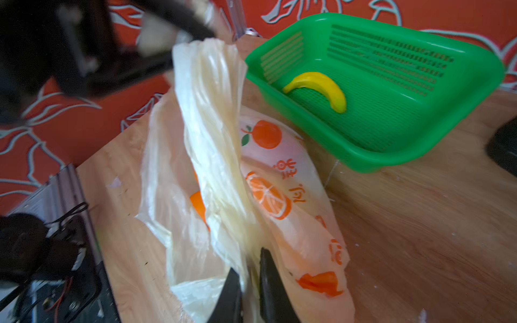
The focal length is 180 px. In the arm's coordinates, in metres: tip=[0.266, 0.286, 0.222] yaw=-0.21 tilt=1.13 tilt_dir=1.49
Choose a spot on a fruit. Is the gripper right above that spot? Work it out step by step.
Fruit: at (316, 81)
Going straight down, the gripper lands at: (250, 259)
Error right in the picture ≈ 0.113 m
Error up in the picture ≈ 0.356 m
Picture right, in the arm's axes = (cos(yaw), sin(yaw)) = (cos(-0.21), sin(-0.21)) = (0.978, -0.208)
Picture up, in the arm's axes = (-sin(yaw), cos(yaw)) = (0.208, 0.978)
Move = error right × picture right + error up × picture up = 0.113 × (0.978, -0.208) + 0.356 × (0.208, 0.978) = (0.185, 0.325) m
Target = tip + move = (0.266, 0.286) + (0.185, 0.325) = (0.451, 0.611) m
Length of the move = √(0.185² + 0.325²) = 0.374 m
Lined up (within 0.02 m)? 0.374 ≥ 0.02, so no
